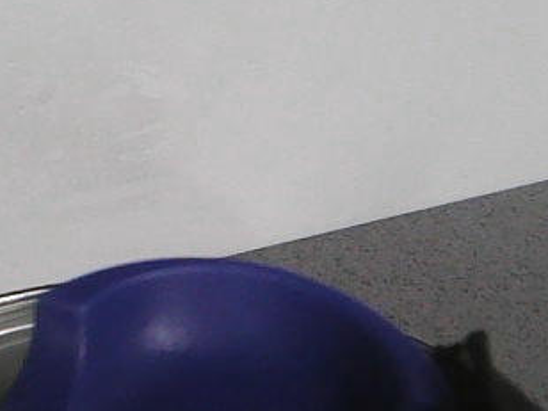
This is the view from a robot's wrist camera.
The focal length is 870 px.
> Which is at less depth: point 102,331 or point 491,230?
Point 102,331
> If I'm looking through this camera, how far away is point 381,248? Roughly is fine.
19 inches
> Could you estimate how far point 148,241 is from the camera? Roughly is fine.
17 inches
